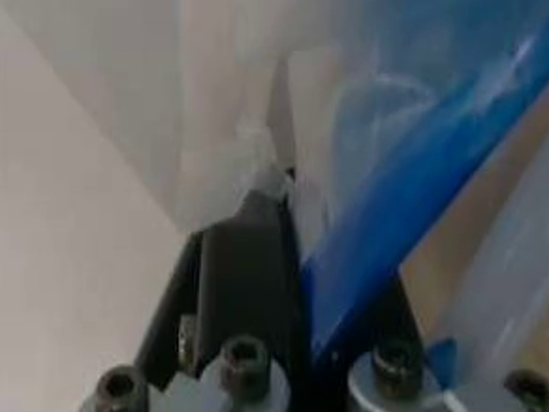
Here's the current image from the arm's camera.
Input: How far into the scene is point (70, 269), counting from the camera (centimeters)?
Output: Depth: 47.5 centimeters.
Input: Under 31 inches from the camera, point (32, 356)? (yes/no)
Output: yes
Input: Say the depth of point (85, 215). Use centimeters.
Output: Approximately 46.3 centimeters.
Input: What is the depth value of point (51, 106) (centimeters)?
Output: I'd say 42.1 centimeters.
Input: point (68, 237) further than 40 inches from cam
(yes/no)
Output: no
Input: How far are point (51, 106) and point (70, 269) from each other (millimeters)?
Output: Around 106 millimeters, point to point.
